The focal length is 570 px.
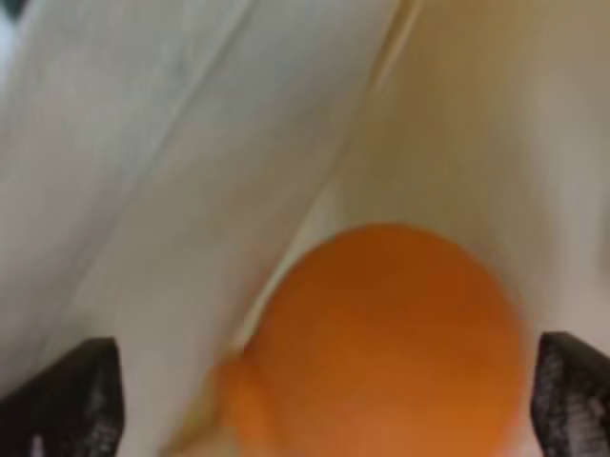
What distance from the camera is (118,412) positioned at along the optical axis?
4.60 inches

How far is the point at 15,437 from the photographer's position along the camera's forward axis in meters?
0.081

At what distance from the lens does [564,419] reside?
108 mm

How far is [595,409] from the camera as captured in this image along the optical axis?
0.322 feet

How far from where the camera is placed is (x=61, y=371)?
0.099m

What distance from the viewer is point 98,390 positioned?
4.17 inches

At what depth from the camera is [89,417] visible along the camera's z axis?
0.102 m

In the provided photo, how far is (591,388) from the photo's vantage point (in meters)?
0.099

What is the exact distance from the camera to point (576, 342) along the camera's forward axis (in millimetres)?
112

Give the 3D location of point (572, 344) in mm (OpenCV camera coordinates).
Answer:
(51, 21, 110)
